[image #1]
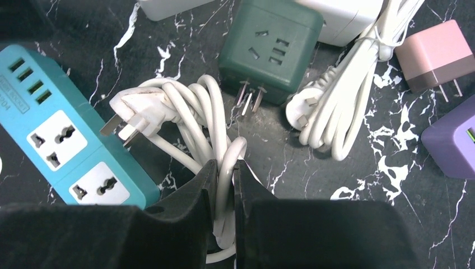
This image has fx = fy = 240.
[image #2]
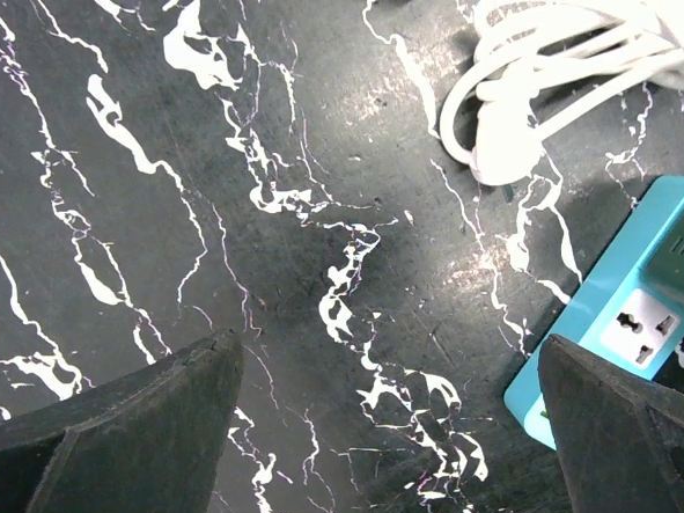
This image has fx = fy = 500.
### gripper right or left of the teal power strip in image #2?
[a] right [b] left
[b] left

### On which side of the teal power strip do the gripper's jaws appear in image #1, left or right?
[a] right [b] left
[a] right

